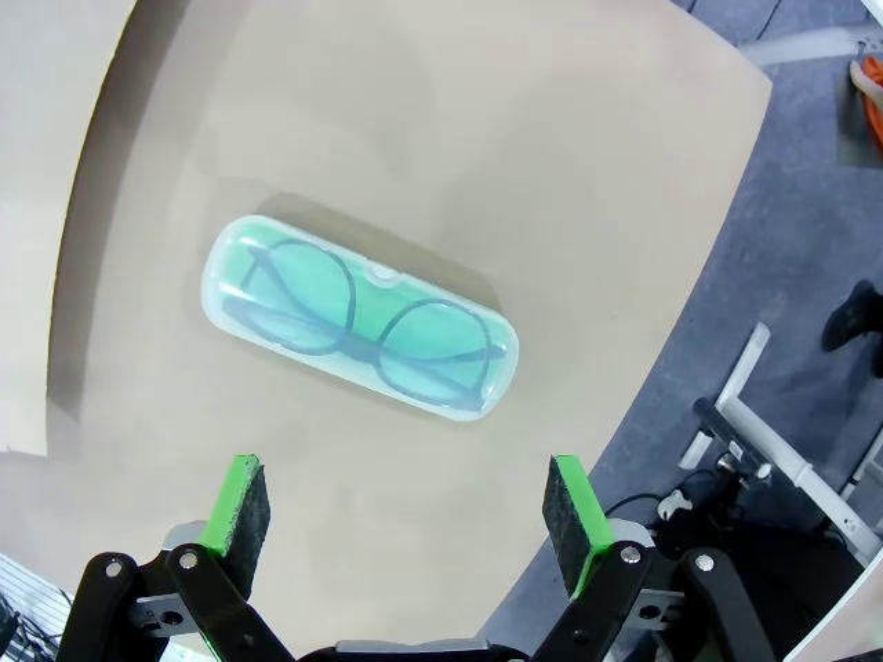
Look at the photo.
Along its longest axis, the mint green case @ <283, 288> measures 17 cm.
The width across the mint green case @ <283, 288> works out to 6 cm.
